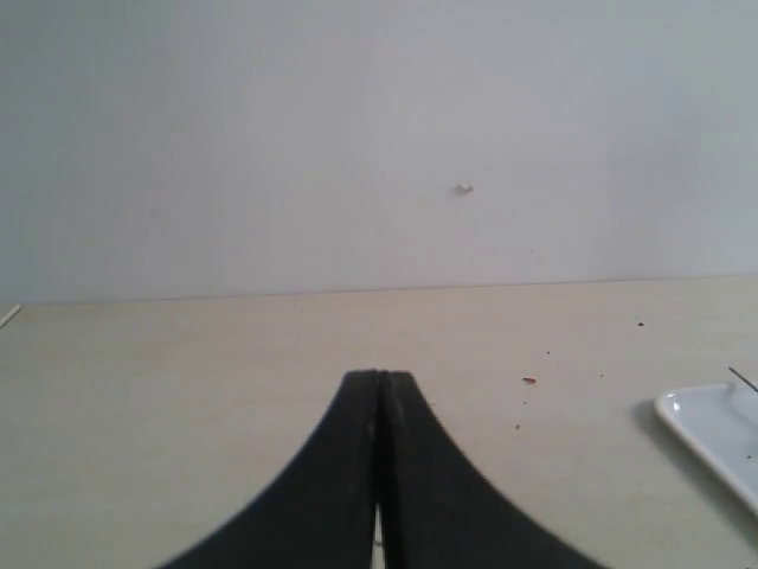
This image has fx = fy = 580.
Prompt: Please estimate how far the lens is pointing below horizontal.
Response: 25°

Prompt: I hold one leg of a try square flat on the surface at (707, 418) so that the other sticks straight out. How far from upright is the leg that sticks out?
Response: 1°

